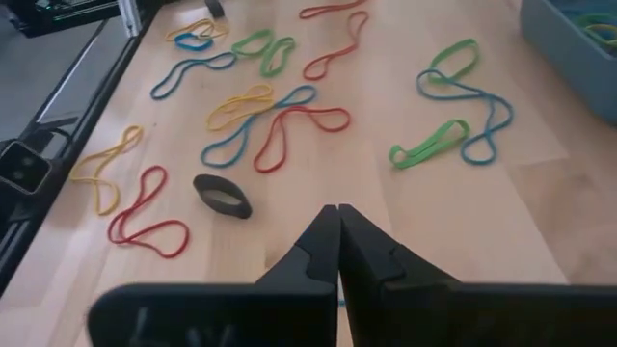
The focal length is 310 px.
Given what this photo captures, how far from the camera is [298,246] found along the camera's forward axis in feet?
0.244

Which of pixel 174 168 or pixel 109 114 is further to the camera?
pixel 109 114

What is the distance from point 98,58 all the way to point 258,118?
35.6 cm

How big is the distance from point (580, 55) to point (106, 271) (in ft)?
1.356

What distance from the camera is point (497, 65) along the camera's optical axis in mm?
302

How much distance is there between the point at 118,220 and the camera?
0.279 metres

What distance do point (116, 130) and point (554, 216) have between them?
0.430 metres

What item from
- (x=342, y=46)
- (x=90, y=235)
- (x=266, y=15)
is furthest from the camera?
(x=266, y=15)

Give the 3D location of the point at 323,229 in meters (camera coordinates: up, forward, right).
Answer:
(-0.015, 0.084, 0.004)

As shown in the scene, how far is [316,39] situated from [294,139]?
6.93 inches

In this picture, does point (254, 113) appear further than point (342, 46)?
No

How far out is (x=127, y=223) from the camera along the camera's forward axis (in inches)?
10.83

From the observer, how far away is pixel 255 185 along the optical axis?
0.891 feet

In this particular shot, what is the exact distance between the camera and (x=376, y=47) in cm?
36.1

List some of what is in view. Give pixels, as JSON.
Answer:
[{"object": "black band", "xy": [222, 196]}]

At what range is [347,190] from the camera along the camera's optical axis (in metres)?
0.249

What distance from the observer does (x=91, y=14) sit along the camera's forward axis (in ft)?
1.935

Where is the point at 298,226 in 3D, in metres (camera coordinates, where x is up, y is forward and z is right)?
(-0.040, 0.238, -0.006)
